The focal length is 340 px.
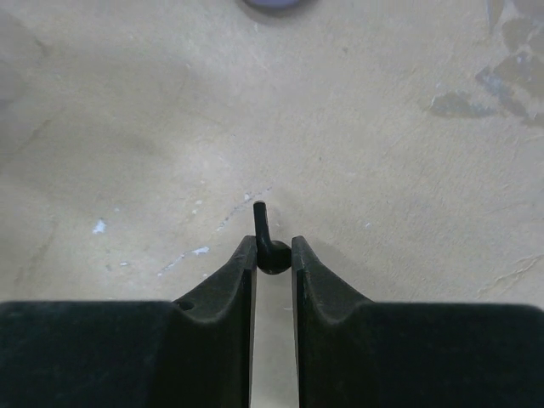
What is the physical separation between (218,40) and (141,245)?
113 mm

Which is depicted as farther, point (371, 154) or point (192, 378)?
point (371, 154)

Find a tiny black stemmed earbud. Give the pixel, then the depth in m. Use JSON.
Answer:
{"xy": [270, 253], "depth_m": 0.141}

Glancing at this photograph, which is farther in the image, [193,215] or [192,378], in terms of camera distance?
[193,215]

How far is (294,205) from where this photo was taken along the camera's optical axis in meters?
0.17

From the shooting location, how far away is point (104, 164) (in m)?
0.17

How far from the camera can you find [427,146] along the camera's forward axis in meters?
0.17

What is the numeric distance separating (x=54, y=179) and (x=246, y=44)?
0.12m

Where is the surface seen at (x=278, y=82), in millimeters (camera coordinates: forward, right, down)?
(170, 0, -64)

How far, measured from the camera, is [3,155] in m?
0.17

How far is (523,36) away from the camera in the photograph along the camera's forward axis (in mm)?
169

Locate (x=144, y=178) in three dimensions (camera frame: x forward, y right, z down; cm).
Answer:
(17.2, -6.9, -1.6)

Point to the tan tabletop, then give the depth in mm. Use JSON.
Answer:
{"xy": [382, 127], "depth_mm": 171}

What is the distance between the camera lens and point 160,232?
173mm

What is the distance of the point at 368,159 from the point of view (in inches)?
6.76

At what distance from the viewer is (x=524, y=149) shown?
17.1 centimetres

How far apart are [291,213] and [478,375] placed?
14.3 cm

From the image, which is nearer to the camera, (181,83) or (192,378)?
(192,378)

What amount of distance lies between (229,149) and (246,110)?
0.86 inches
